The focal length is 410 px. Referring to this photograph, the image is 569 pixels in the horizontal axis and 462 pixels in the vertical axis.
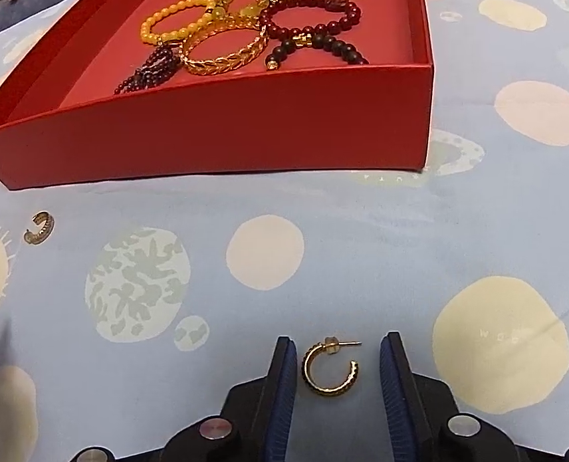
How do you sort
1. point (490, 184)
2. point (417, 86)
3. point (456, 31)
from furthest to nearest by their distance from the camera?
point (456, 31)
point (490, 184)
point (417, 86)

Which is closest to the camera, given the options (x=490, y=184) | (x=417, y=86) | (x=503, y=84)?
(x=417, y=86)

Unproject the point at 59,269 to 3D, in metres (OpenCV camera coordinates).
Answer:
(-0.106, 0.016, 0.171)

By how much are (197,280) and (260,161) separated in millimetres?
53

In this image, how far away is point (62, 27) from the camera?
0.242 meters

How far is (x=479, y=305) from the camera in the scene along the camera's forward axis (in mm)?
122

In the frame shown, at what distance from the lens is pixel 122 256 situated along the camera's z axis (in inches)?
6.54

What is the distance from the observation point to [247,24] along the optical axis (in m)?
0.247

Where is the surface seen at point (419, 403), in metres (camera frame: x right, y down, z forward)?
(0.030, 0.039, 0.083)

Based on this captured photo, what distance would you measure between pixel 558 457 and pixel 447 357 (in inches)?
2.09

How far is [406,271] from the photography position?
135mm

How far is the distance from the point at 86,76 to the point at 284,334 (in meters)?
0.249

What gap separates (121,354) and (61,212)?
3.65 inches

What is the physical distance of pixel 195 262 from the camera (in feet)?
0.512

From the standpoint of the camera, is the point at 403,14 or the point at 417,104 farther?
the point at 403,14

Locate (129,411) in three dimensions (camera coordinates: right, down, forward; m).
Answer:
(-0.057, 0.062, 0.128)

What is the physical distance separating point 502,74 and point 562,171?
0.068 meters

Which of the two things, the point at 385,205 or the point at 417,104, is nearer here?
the point at 417,104

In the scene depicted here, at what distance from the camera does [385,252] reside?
0.140 metres

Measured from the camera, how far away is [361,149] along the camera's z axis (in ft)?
0.493

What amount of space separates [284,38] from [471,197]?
0.492 feet

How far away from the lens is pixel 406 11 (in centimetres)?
22.6

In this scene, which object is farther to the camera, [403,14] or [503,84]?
[403,14]
